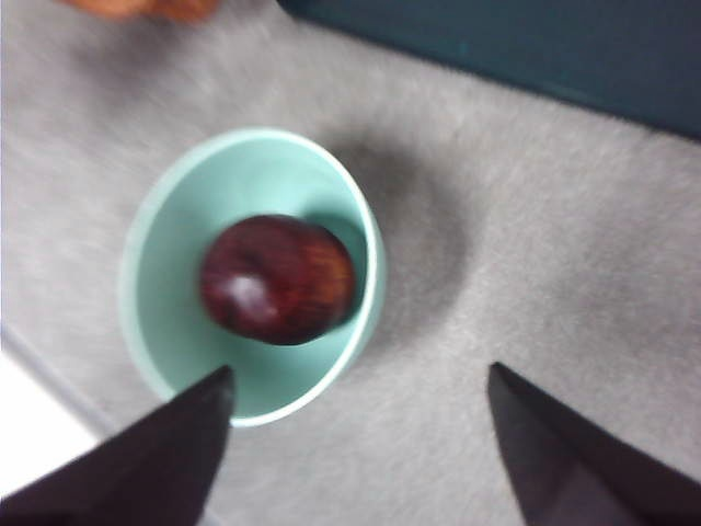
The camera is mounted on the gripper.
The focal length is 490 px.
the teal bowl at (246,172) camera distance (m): 0.22
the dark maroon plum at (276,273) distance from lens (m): 0.20
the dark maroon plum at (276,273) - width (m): 0.07
